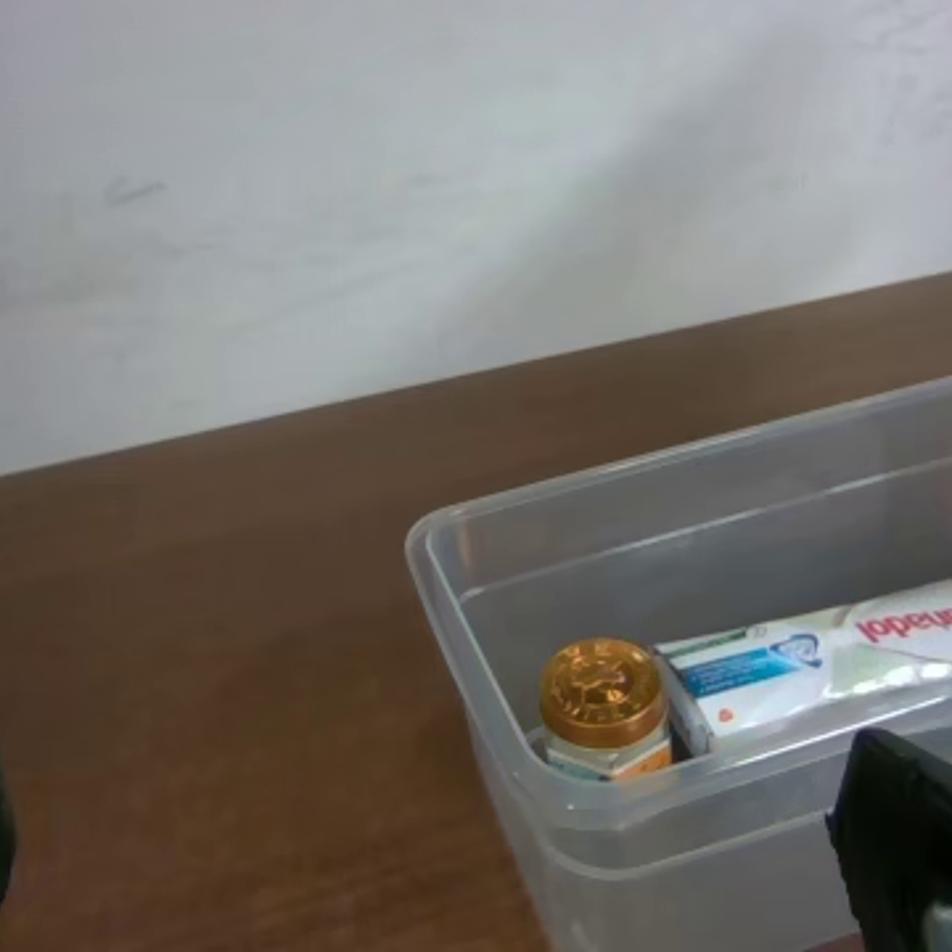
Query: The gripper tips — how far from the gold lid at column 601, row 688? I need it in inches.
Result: 7.5
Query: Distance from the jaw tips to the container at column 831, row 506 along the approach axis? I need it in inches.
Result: 8.6
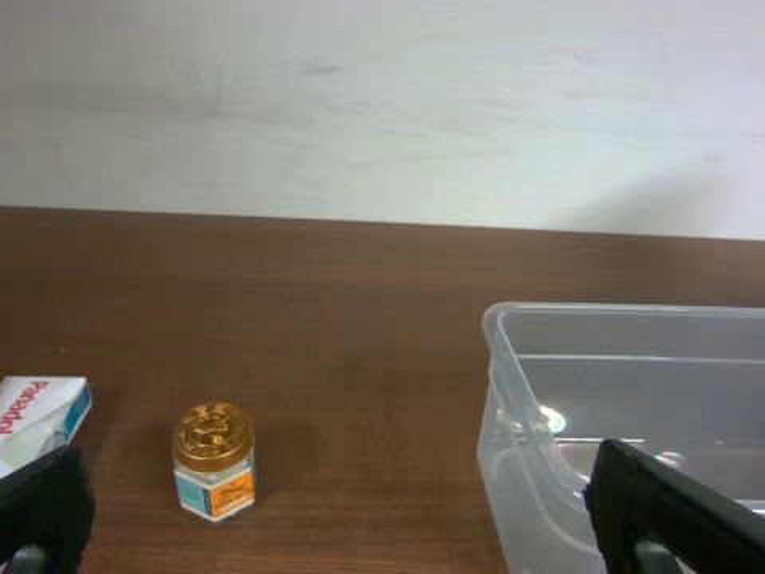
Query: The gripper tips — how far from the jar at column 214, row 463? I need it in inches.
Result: 6.9
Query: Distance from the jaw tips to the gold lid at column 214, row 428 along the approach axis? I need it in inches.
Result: 5.3
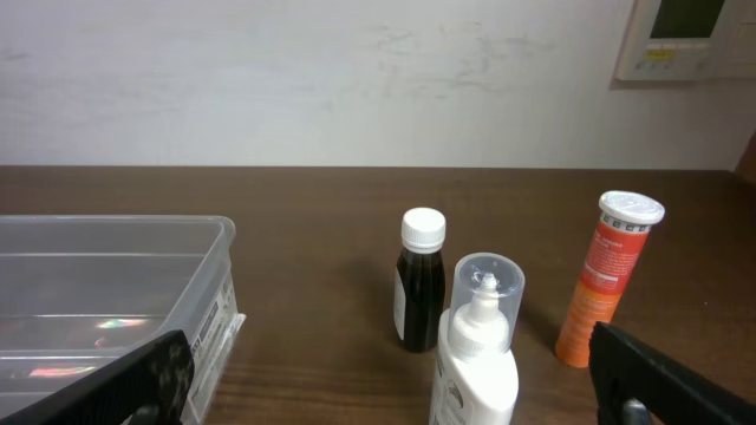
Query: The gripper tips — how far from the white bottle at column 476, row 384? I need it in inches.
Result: 3.8
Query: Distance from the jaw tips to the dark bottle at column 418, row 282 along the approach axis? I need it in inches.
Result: 6.1
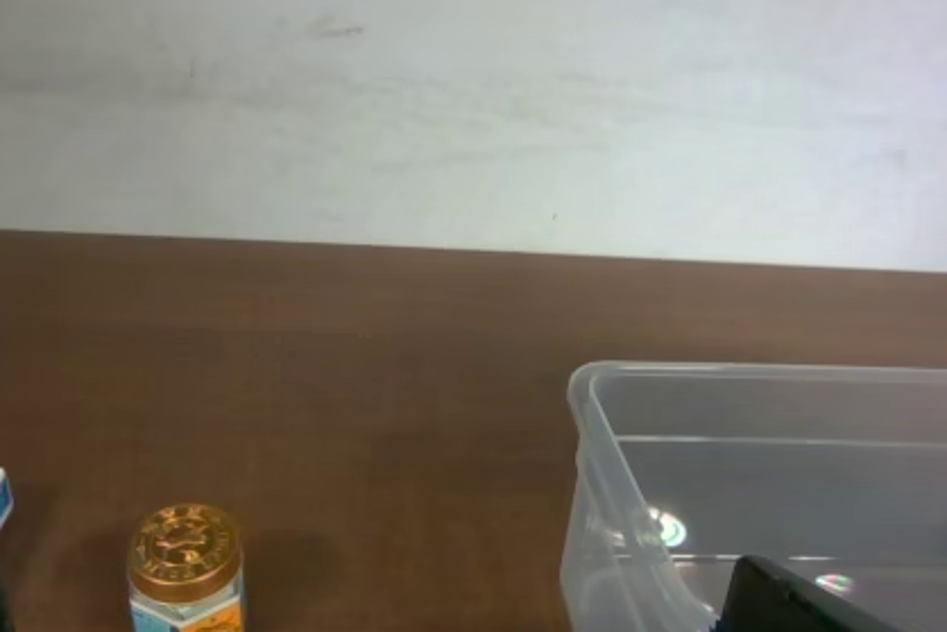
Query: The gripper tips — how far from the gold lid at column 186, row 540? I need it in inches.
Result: 7.2
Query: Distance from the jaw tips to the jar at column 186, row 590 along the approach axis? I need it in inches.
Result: 4.6
